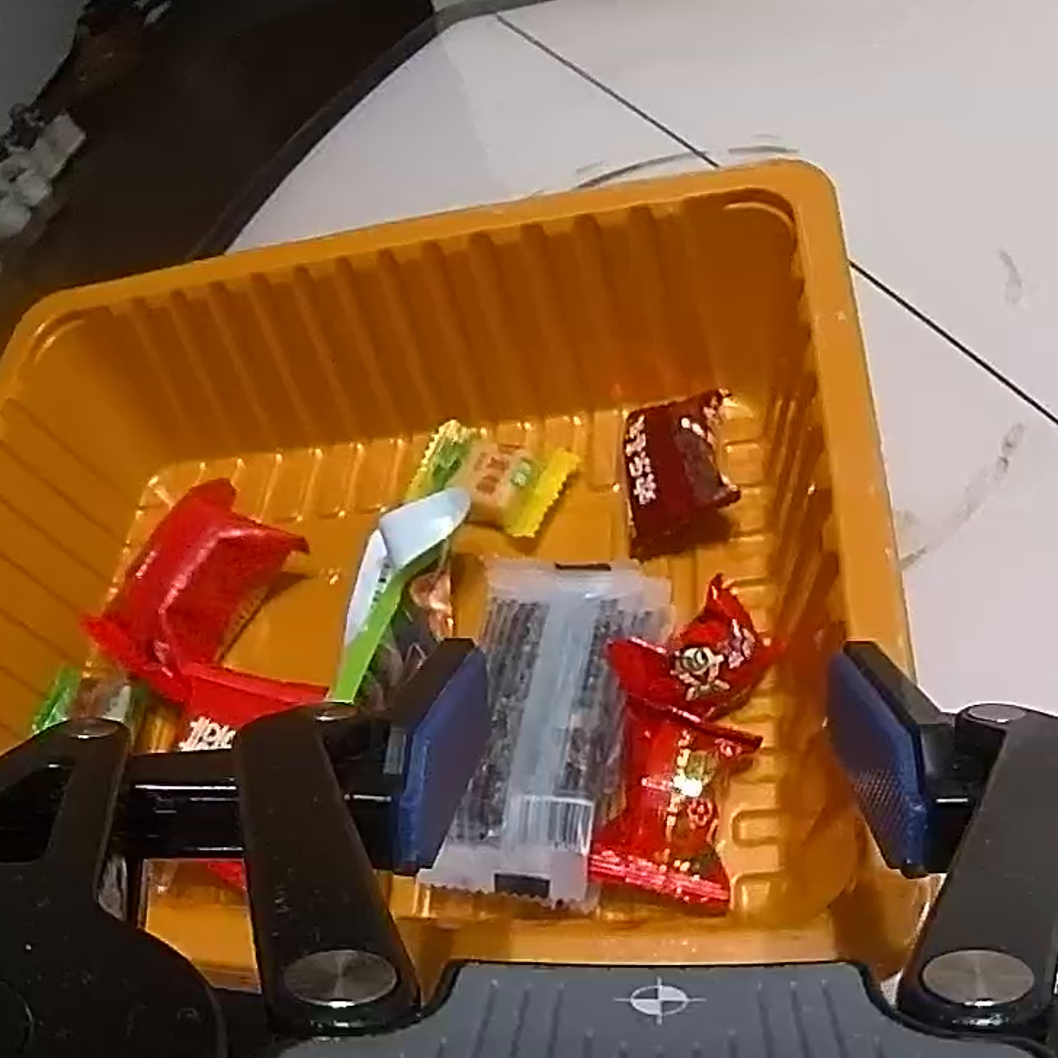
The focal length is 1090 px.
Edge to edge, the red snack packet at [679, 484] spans 2.7 cm.
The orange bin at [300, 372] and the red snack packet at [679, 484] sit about 13.1 cm from each other.
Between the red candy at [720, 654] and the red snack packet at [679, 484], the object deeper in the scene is the red snack packet.
